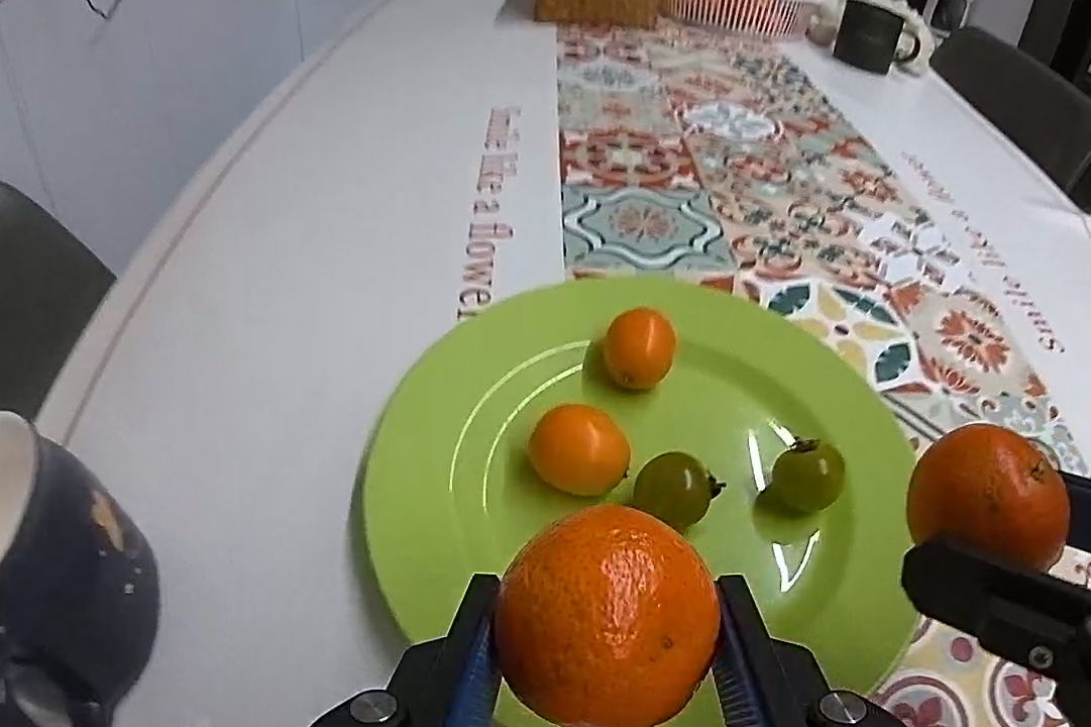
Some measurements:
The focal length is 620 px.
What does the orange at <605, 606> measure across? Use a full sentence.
The span of the orange at <605, 606> from edge to edge is 0.037 metres.
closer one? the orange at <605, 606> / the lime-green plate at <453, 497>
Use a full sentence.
For the orange at <605, 606> versus the lime-green plate at <453, 497>, closer to the camera is the orange.
